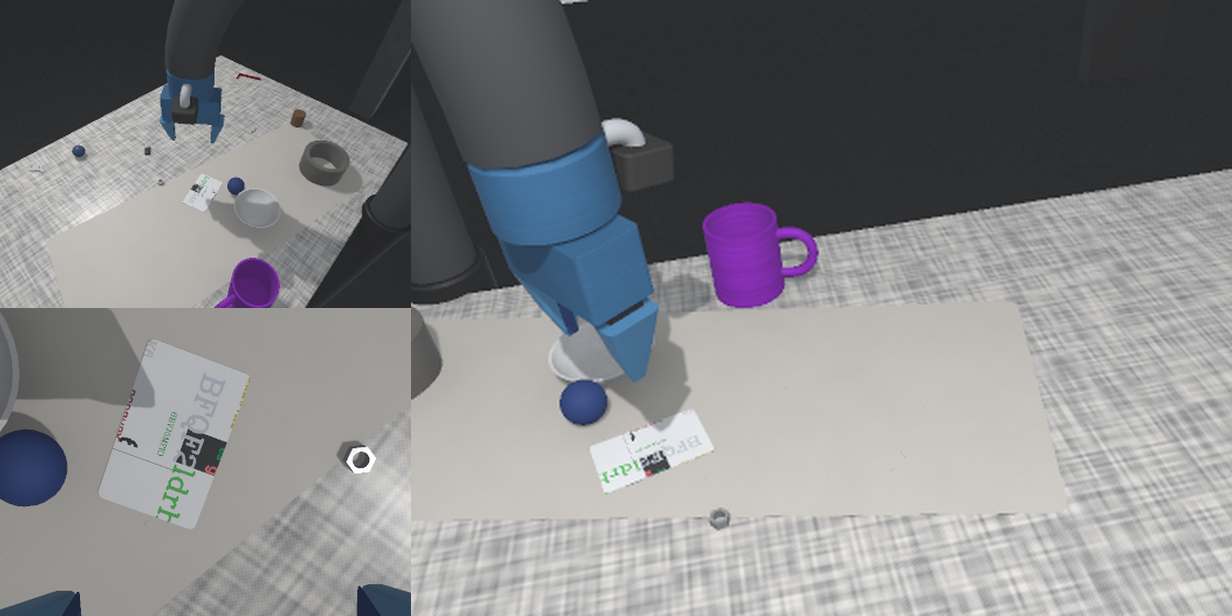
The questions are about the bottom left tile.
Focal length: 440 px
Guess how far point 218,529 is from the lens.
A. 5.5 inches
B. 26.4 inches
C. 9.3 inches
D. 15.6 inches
C
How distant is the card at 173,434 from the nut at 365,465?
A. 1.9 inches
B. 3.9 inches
B
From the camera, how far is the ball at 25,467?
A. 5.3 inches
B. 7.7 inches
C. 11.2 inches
B
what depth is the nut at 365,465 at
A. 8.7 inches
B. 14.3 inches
A
